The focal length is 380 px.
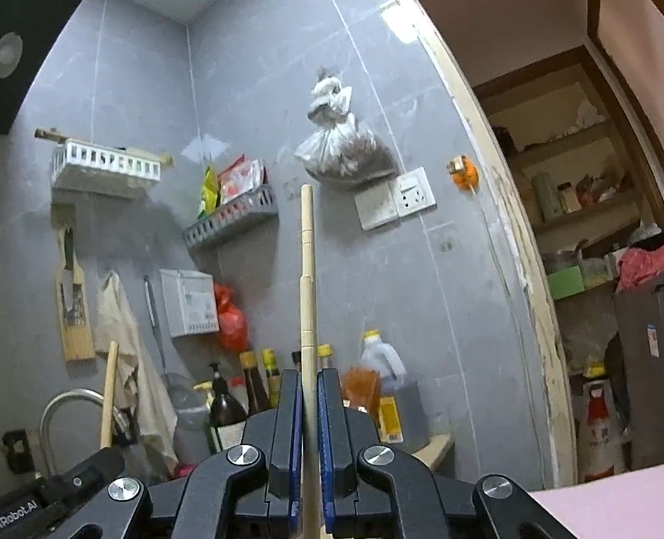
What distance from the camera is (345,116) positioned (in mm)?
793

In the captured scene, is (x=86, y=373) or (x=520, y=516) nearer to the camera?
(x=520, y=516)

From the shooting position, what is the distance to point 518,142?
1.844 metres

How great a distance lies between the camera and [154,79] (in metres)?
1.041

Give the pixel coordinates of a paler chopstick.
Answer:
[307,301]

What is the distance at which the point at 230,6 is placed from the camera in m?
1.131

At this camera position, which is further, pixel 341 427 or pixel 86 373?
pixel 86 373

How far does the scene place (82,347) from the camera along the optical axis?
64.3 centimetres

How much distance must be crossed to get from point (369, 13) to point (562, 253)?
1.435 meters

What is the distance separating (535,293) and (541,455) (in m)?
0.327

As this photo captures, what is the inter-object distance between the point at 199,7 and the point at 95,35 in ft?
1.629

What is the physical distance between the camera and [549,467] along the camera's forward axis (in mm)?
606

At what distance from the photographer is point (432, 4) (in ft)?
5.027

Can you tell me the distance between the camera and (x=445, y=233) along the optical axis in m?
0.750

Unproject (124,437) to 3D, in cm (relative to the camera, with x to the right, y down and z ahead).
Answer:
(-41.2, 33.9, 63.3)

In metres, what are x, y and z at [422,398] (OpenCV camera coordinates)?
(0.193, 0.268, 0.754)

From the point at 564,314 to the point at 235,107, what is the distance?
5.681 feet

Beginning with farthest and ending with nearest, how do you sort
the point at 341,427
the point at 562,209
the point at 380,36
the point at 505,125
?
the point at 505,125 → the point at 562,209 → the point at 380,36 → the point at 341,427
